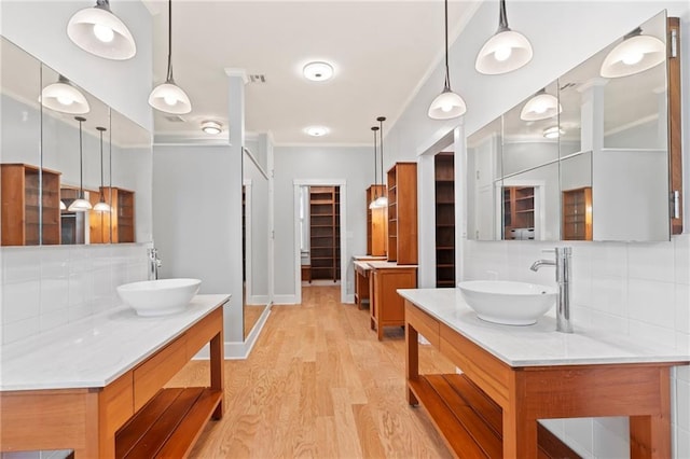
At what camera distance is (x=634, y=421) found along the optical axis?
1264 mm

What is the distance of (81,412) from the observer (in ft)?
3.39

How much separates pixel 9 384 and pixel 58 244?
29.9 inches

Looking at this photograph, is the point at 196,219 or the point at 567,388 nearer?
the point at 567,388

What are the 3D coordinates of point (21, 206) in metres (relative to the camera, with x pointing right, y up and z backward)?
(-1.24, 0.09, -1.37)

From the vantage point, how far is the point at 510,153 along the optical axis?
210 centimetres

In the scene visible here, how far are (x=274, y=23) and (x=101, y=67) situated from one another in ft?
4.37

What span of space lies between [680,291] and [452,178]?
3.68 m

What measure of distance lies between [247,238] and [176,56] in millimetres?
2005

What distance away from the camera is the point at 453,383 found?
92.8 inches

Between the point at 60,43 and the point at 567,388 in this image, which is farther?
the point at 60,43

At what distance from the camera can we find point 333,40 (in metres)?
3.06

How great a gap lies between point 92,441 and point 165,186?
2779 mm

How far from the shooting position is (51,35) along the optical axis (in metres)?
1.66

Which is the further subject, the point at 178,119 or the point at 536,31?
the point at 178,119

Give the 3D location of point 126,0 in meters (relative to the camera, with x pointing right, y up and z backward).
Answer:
(-1.43, 1.50, -2.35)

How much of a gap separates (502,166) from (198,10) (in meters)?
2.44

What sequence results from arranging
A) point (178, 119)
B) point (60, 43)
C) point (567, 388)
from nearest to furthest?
point (567, 388)
point (60, 43)
point (178, 119)

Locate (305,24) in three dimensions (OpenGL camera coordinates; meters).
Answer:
(-0.31, 1.62, -2.83)

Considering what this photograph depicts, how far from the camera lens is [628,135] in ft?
4.41

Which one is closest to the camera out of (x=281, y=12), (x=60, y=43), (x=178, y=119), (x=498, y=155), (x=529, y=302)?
(x=529, y=302)

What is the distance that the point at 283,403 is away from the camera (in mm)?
2508

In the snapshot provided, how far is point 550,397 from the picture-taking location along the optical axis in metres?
1.17
